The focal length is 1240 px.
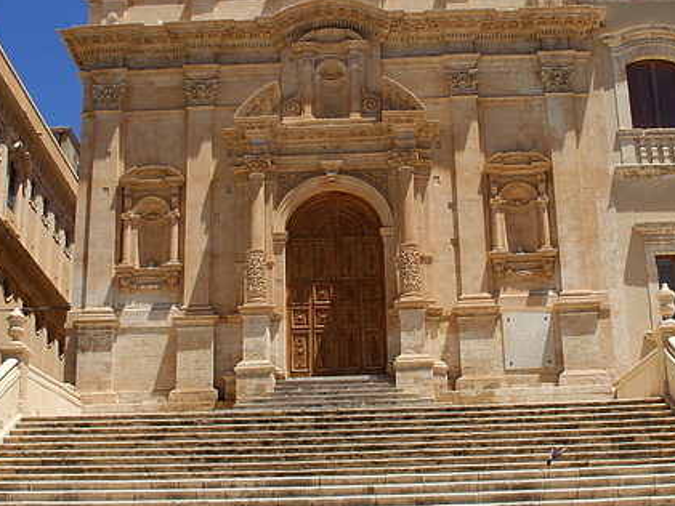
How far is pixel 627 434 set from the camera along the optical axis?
55.2 feet

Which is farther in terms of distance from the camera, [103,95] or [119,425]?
[103,95]

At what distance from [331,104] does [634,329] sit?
723 cm

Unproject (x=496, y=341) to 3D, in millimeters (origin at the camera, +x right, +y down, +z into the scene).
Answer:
(2922, 1632, 22739)

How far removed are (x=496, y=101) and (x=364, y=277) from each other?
14.5 ft

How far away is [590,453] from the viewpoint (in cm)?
1592

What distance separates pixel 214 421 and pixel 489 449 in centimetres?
460

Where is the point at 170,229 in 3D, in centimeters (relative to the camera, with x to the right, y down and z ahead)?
(-320, -45, 2385)

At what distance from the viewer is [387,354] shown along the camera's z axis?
901 inches

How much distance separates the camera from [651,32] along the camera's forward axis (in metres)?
24.5

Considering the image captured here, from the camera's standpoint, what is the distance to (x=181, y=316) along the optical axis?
75.9ft

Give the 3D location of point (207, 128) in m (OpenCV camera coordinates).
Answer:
(-2.55, -2.45, 24.32)

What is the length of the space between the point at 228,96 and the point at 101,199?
10.5 ft

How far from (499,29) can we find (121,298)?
9.14m

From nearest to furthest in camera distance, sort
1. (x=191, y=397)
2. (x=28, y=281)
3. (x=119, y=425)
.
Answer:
1. (x=119, y=425)
2. (x=191, y=397)
3. (x=28, y=281)

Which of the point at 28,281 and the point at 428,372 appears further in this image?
the point at 28,281

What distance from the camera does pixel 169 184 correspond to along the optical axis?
23974 mm

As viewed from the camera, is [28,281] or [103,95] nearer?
[103,95]

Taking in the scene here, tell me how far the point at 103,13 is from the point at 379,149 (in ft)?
21.3

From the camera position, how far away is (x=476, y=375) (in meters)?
22.6

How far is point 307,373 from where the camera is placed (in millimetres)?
23126

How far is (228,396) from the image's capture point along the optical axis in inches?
897

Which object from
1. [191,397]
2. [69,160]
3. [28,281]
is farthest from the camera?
[69,160]
